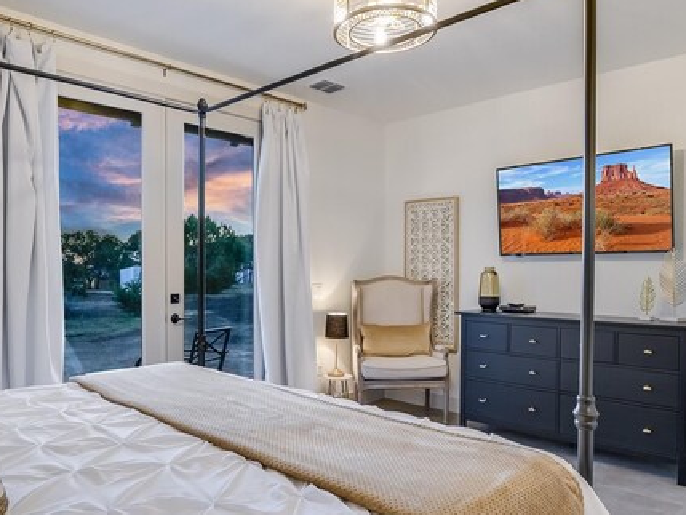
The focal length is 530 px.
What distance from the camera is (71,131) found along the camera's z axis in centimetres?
319

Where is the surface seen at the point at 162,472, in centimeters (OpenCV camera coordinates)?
(-47, 55, 133)

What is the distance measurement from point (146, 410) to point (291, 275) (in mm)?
2298

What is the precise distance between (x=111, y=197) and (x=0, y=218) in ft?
2.46

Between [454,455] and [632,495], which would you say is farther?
[632,495]

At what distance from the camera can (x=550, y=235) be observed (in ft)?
13.7

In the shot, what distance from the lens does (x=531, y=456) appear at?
1.50m

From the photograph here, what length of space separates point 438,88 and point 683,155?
1734 millimetres

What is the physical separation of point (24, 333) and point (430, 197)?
3448 millimetres

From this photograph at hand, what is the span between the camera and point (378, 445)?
1543 millimetres

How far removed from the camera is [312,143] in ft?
14.9

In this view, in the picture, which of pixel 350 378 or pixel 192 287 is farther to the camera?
pixel 350 378

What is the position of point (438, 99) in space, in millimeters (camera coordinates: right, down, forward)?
(792, -1314, 4523)

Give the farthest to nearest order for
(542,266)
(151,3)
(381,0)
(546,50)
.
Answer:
(542,266) → (546,50) → (151,3) → (381,0)

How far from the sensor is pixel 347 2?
2252 millimetres

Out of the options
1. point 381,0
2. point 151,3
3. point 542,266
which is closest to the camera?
point 381,0

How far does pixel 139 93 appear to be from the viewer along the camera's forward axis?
3.41 meters

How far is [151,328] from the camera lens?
343 cm

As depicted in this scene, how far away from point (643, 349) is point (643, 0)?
1980 mm

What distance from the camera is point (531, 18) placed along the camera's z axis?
3.07 meters

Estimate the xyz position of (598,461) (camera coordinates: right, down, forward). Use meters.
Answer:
(1.68, 1.35, 3.58)

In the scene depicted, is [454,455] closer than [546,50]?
Yes

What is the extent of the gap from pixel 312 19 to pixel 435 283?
2.50 m
